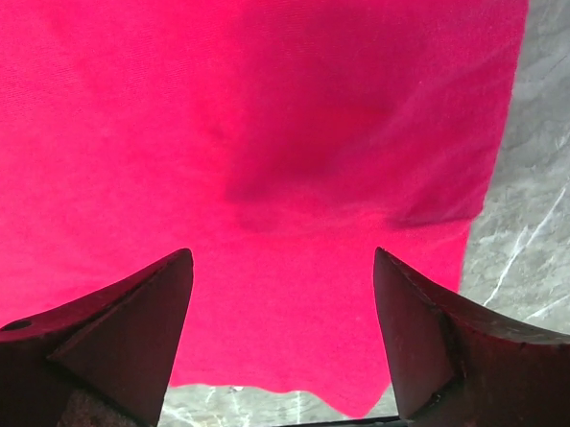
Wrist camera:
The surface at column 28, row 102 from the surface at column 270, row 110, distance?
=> Around 9.3 cm, point to point.
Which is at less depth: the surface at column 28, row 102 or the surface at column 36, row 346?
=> The surface at column 36, row 346, by the look of it.
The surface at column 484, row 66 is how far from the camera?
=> Approximately 11.8 cm.
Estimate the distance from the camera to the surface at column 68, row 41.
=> The camera is 12.8 cm from the surface at column 68, row 41.
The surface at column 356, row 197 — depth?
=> About 15.7 cm.
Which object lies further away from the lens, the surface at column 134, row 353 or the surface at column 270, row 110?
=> The surface at column 270, row 110 is further.
